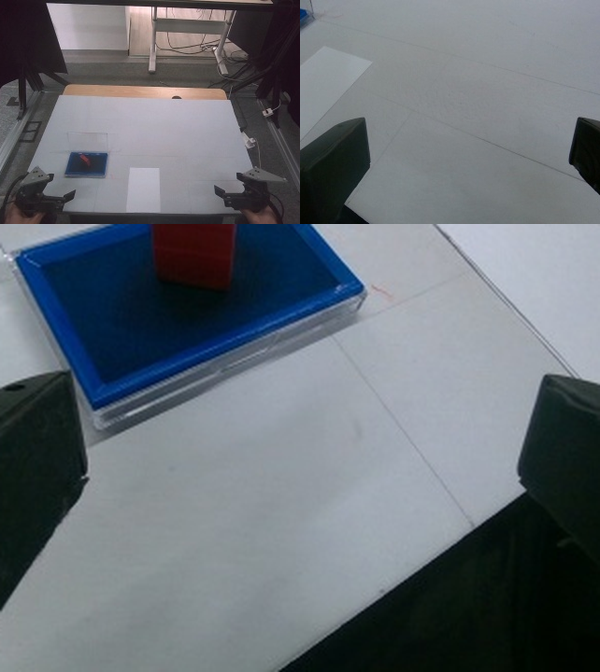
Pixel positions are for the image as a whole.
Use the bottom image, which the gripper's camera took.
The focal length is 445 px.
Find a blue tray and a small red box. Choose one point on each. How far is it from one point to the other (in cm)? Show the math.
Blue tray: pixel (135, 317), depth ≈ 18.6 cm
Small red box: pixel (191, 233), depth ≈ 17.4 cm
Offset across the image ≈ 3.9 cm
Depth offset = 18.6 - 17.4 = 1.2 cm
Distance = √(offset across the image² + depth offset²) = √(3.9² + 1.2²) = 4.1 cm
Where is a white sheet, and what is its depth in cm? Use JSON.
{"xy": [576, 288], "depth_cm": 25.2}
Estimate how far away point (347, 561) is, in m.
0.170
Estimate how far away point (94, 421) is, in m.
0.171
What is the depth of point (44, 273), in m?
0.188
